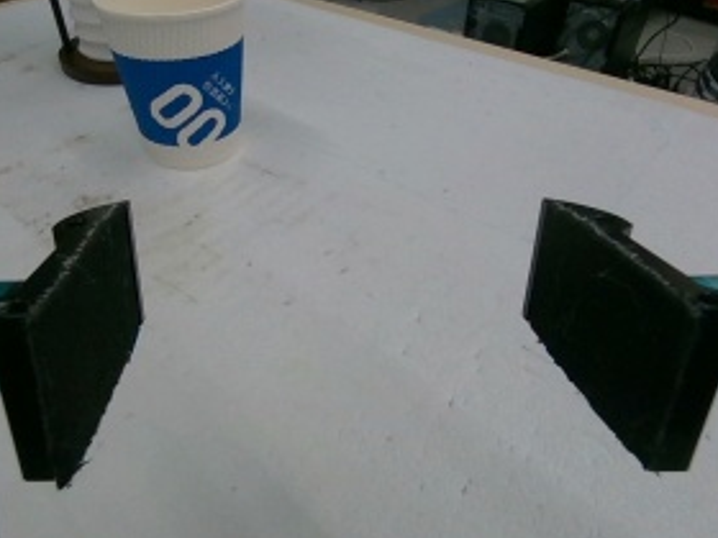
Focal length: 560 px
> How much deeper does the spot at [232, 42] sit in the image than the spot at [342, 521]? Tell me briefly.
110 millimetres, approximately.
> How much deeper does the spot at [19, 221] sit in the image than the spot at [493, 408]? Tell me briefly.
64 millimetres, approximately.
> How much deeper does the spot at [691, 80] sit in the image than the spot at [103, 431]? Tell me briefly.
1679 millimetres, approximately.
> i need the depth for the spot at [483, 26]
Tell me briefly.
Close to 1559 millimetres.
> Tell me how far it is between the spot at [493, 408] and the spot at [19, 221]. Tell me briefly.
Somewhere around 249 millimetres.
